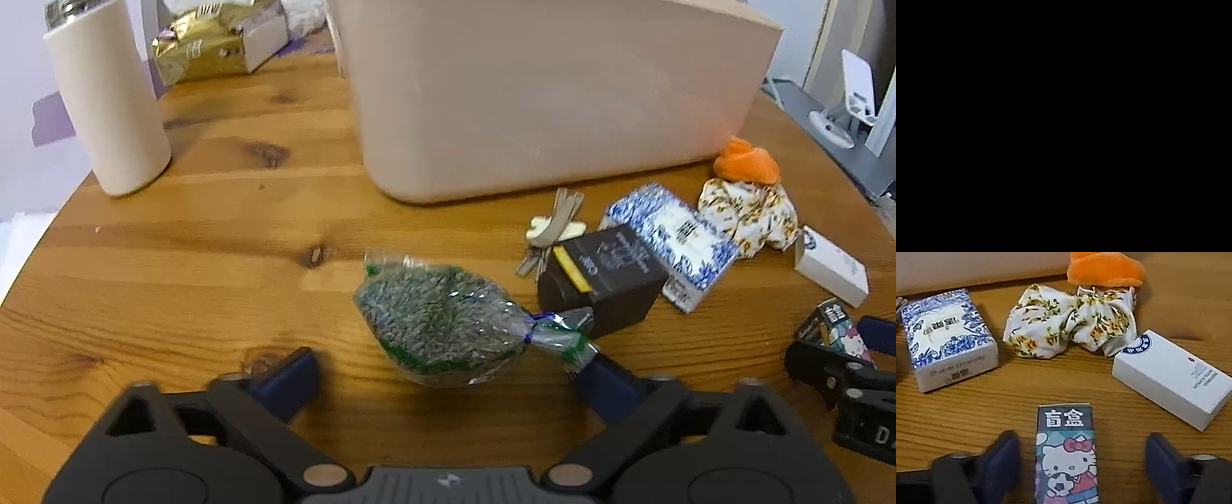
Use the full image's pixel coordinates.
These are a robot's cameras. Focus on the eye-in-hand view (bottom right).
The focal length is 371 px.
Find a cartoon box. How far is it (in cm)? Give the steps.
Location: (1066, 465)
Edge pixels: (1034, 468), (1097, 468)
Size in pixels = 1097 - 1034 = 63 px
Actual size: about 2.3 cm
Distance = focal length * actual size / size in pixels = 371 * 2.3 / 63 = 13.5 cm
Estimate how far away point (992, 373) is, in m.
0.197
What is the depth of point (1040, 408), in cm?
15.2
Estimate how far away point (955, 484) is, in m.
0.078
